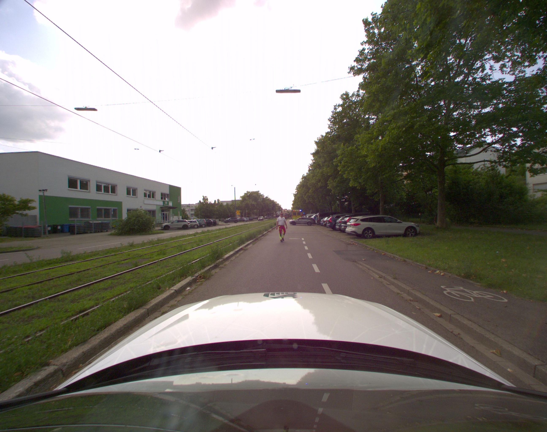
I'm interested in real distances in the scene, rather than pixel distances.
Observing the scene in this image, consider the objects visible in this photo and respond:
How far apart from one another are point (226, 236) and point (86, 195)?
84.0 feet

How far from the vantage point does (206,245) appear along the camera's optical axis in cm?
1134

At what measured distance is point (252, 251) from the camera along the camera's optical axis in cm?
879

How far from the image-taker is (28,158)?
2298cm

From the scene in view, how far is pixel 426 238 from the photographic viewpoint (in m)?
10.6

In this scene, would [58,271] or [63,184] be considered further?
[63,184]

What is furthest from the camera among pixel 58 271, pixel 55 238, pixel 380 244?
pixel 55 238

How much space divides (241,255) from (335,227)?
14.8 meters

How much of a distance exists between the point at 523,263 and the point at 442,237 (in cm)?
655

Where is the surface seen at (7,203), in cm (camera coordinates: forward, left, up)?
(1266, 1666, 72)

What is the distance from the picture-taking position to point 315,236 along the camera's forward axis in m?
15.3

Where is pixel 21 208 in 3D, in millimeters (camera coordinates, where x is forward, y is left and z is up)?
(13459, 16847, 399)

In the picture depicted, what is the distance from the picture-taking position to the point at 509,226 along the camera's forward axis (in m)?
15.2

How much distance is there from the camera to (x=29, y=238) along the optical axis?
1936 centimetres

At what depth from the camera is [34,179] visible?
23.0 metres

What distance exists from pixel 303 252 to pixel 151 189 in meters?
42.5

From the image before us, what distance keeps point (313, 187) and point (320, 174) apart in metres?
8.89

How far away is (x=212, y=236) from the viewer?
52.0 ft

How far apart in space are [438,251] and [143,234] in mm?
25609

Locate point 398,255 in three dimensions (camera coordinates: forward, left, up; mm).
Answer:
(7264, -4294, -1411)

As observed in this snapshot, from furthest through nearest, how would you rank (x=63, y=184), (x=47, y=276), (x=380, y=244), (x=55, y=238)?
(x=63, y=184) → (x=55, y=238) → (x=380, y=244) → (x=47, y=276)

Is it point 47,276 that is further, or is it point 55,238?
point 55,238

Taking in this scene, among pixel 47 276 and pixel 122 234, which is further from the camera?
pixel 122 234
